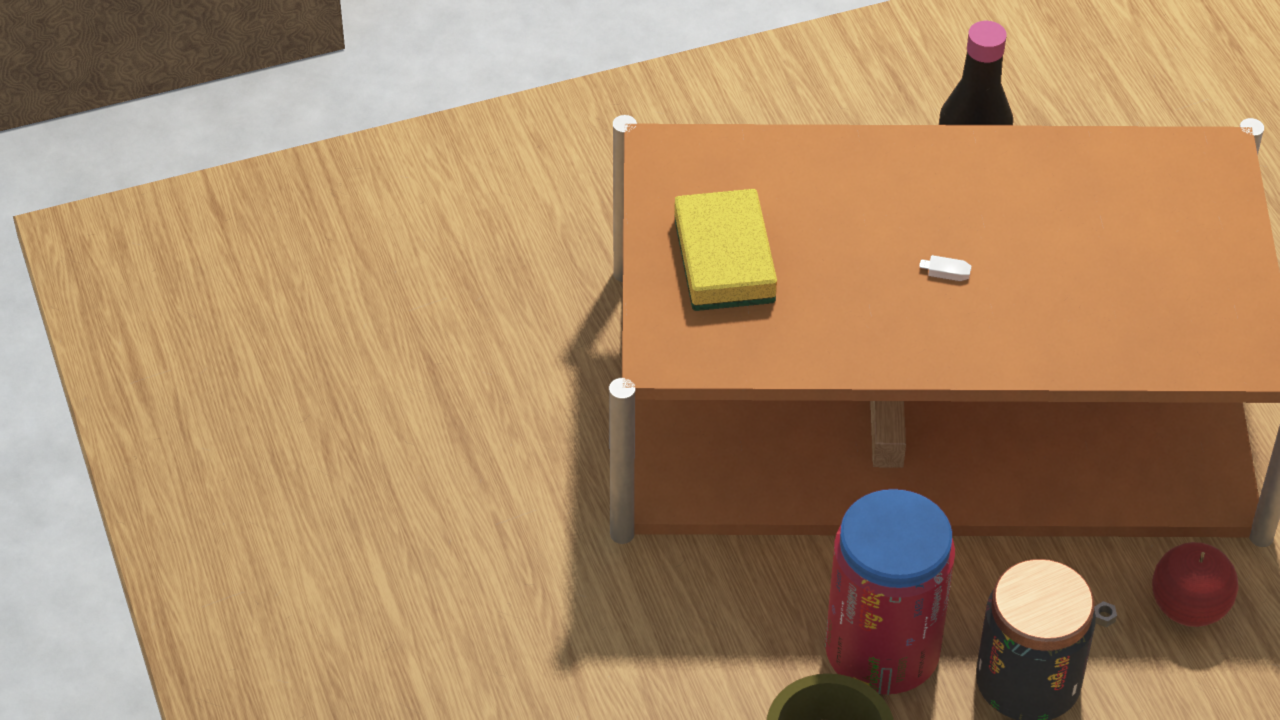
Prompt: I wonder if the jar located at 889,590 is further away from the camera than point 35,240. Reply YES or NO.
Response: NO

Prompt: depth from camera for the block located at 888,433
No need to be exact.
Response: Seen from the camera, the block located at 888,433 lies at a depth of 2.3 metres.

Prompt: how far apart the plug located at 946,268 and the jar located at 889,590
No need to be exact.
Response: The plug located at 946,268 and the jar located at 889,590 sit about 0.3 metres from each other.

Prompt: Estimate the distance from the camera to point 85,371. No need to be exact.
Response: The photo places point 85,371 at a depth of 2.4 metres.

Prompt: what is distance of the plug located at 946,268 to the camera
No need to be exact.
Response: The plug located at 946,268 lies at roughly 2.2 metres from the camera.

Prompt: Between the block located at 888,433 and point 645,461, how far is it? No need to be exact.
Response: Point 645,461 and the block located at 888,433 sit about 0.2 metres from each other.

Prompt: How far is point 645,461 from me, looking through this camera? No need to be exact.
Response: The photo places point 645,461 at a depth of 2.3 metres.

